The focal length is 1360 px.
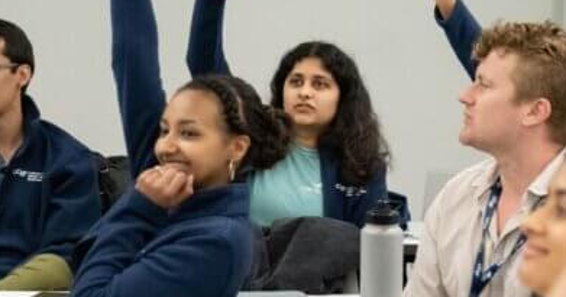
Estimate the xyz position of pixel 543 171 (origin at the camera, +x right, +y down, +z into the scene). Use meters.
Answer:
(0.51, 0.05, 2.64)

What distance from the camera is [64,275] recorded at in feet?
11.7

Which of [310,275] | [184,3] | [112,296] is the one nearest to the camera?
[112,296]

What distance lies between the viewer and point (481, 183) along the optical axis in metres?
2.70

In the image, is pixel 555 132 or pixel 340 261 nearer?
pixel 555 132

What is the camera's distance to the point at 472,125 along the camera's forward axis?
8.98 feet

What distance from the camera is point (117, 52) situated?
2968mm

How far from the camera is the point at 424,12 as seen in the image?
6.57 metres

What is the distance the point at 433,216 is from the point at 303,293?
63cm

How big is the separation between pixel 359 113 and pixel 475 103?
1.40 metres

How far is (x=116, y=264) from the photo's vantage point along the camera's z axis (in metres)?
2.47

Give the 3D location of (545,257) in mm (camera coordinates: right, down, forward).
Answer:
(303, 125, 1569)

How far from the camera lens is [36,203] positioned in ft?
12.5

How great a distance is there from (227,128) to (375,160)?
1.50m

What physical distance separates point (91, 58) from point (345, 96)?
2.64 meters

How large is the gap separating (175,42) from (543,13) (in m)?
1.80

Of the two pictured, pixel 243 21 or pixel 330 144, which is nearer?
pixel 330 144

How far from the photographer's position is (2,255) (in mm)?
3755

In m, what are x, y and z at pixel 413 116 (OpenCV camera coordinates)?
(0.64, -0.16, 6.64)

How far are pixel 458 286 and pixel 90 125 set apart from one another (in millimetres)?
4188

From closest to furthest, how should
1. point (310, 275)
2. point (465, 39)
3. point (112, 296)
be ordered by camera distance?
point (112, 296) → point (310, 275) → point (465, 39)

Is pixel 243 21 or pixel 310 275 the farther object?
pixel 243 21

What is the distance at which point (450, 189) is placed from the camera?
8.98 feet
